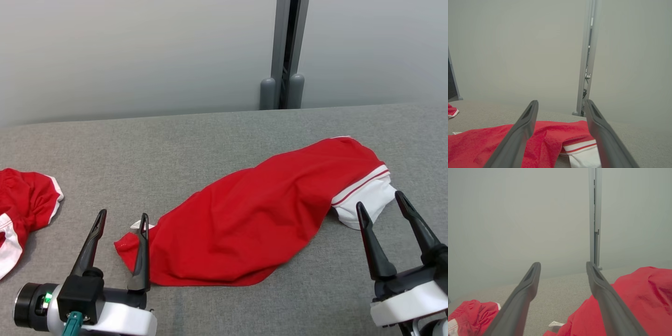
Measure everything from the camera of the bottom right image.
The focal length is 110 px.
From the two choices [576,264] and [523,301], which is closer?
[523,301]

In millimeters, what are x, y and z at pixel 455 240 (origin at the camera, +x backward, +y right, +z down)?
(-613, -558, -63)

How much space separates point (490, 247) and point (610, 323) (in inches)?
28.63

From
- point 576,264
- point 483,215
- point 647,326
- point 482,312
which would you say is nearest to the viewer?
point 647,326

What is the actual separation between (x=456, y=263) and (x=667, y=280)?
3.024 feet

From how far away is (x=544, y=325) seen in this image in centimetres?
24.8

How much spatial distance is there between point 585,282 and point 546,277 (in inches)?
15.40

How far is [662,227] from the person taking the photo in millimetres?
751

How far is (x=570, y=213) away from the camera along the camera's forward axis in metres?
0.664

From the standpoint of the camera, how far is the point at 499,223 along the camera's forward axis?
2.053 feet

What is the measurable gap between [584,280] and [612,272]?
139 mm

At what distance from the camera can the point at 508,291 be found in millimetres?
402

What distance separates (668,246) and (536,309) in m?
1.028

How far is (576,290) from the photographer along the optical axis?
0.356 m

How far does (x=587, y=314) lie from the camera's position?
22.5 cm

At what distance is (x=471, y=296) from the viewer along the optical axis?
1.391 ft

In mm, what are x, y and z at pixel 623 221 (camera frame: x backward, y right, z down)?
(-718, 406, -194)

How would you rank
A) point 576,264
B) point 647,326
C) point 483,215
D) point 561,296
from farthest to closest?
point 576,264 > point 483,215 > point 561,296 > point 647,326

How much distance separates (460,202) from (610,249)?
2.917 feet

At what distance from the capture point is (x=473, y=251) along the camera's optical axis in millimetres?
642

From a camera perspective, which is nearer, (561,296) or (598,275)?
(598,275)

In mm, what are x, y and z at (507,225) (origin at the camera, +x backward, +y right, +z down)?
(-636, -283, -141)

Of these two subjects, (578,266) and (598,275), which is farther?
(578,266)
